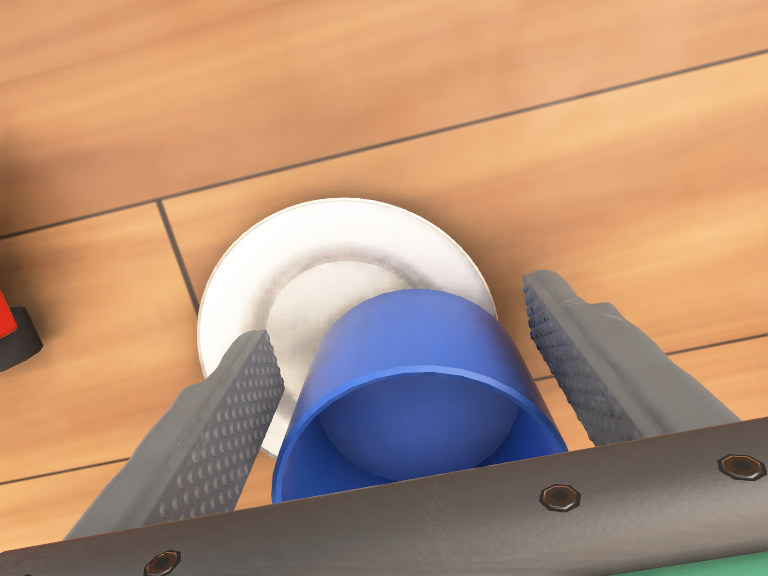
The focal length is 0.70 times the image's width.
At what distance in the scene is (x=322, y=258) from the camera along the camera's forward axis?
19.1cm

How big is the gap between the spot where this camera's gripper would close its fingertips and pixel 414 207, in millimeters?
45

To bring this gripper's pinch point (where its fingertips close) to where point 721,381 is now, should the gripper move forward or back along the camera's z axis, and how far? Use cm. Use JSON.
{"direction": "forward", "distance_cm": 2.4}

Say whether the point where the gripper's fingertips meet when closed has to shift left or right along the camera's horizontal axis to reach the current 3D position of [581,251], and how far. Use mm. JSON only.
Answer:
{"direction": "right", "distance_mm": 66}

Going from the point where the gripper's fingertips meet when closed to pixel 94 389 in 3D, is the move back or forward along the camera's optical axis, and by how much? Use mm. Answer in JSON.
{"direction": "forward", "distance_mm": 33}

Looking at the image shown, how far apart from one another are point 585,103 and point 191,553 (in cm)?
17.2

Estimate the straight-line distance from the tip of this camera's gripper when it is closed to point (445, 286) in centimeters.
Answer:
2.3

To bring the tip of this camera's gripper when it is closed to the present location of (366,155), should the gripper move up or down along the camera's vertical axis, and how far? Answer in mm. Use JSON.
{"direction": "up", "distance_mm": 61}

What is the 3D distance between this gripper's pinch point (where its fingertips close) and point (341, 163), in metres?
0.062

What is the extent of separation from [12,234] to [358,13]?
0.148 m

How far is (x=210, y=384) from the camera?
0.147 meters

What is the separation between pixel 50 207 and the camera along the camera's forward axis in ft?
0.642

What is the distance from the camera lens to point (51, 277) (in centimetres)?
20.4

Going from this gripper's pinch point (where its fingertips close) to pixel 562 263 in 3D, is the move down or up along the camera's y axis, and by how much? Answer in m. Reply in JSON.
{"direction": "up", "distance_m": 0.025}

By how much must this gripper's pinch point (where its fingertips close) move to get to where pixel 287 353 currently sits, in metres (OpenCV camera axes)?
(-0.042, 0.009, 0.020)

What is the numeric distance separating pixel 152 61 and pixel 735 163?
0.654 feet

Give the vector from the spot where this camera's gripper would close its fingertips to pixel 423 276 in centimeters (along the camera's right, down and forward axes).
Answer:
(0.9, -2.0, 0.3)

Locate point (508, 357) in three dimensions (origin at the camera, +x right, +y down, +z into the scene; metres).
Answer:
(0.035, 0.020, 0.154)

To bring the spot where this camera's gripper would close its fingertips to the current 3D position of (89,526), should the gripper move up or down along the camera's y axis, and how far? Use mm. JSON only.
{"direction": "down", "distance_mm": 28}

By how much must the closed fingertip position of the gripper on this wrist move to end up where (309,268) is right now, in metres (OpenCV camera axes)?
(-0.032, -0.023, 0.009)
